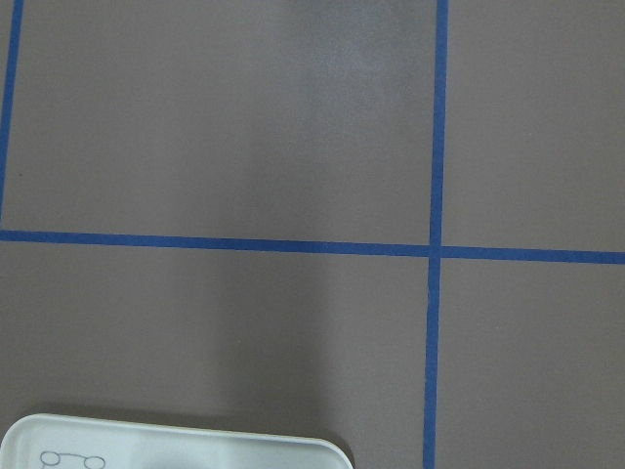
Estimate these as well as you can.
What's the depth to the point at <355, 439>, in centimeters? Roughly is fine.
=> 38 centimeters or so.
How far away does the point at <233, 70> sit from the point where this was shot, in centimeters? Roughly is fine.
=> Depth: 40 centimeters.
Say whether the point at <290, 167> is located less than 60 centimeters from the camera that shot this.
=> Yes.
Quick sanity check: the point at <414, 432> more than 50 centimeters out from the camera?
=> No.
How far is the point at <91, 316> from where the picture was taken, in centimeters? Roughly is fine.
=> Close to 39 centimeters.
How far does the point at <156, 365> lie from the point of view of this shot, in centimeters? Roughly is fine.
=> The depth is 39 centimeters.
